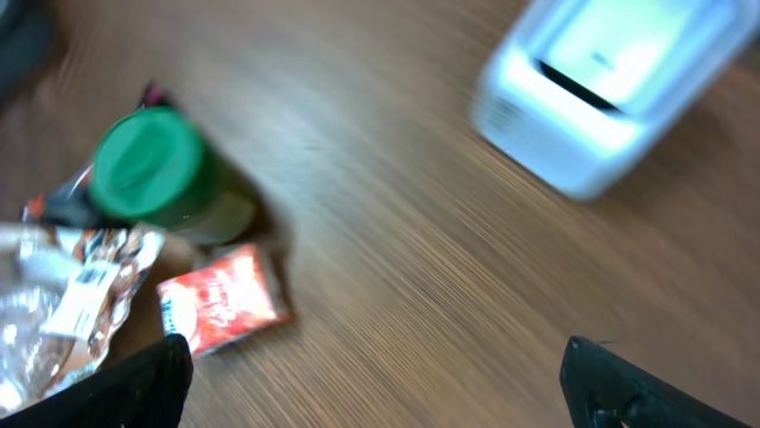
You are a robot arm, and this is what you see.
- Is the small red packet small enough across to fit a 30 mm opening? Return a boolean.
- False
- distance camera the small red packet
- 250 mm, roughly.
